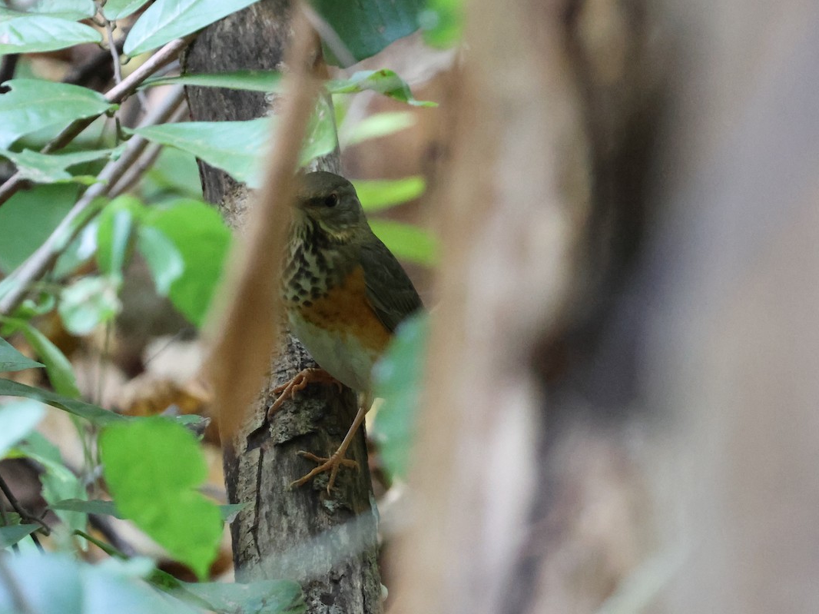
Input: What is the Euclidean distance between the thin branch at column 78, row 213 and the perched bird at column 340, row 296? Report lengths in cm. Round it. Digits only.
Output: 14
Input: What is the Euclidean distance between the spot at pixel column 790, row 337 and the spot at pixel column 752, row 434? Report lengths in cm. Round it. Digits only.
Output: 2
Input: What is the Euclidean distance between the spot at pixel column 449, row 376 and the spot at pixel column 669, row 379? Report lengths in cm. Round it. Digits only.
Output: 5
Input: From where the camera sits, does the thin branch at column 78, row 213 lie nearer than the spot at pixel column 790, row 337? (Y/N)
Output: N
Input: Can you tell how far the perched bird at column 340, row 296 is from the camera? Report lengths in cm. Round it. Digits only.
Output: 61
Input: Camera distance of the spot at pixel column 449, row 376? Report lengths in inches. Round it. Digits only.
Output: 11
